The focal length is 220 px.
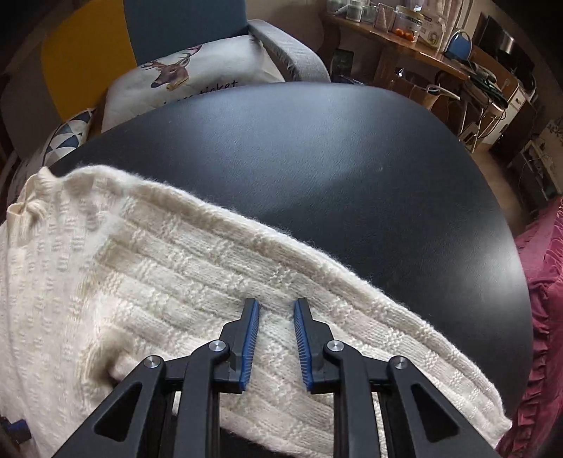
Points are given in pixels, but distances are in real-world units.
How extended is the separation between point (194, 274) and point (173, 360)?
6.4 centimetres

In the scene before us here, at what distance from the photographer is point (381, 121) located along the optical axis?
0.653 feet

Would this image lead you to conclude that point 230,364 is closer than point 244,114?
Yes

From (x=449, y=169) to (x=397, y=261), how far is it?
0.15 m

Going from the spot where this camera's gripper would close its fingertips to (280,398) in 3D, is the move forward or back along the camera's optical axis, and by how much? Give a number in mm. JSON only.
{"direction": "back", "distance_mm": 31}

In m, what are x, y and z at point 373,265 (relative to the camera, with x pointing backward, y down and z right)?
(-0.138, 0.014, 0.066)

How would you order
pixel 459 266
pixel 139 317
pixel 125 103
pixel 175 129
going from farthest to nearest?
pixel 125 103
pixel 175 129
pixel 459 266
pixel 139 317

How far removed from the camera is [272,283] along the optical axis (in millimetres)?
126

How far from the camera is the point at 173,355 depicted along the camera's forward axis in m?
0.10

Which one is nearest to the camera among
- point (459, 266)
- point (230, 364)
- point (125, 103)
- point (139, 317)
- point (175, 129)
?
point (230, 364)

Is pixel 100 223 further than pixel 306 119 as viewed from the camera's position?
No

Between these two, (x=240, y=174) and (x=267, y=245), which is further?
(x=240, y=174)

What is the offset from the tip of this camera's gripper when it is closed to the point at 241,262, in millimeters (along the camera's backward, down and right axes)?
(-1, -26, -22)

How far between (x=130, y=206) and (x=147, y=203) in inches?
0.66

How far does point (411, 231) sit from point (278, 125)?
15.3 cm

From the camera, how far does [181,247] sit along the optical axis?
132 millimetres

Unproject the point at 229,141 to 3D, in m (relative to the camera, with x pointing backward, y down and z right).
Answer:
(-0.177, -0.093, -0.042)

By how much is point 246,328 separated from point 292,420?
0.212 ft

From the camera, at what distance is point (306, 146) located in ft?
0.58

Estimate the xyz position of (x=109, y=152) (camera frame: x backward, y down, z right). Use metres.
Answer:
(-0.179, -0.108, -0.195)

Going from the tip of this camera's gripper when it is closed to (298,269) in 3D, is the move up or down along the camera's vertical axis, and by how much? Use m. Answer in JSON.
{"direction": "up", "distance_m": 0.022}

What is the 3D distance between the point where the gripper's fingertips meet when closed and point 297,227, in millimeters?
53

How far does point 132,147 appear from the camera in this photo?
7.06 inches

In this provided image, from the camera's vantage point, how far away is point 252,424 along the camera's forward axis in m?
0.09

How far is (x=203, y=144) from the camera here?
0.576 ft

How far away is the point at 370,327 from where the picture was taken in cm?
11.4

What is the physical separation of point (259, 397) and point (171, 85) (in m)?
0.59
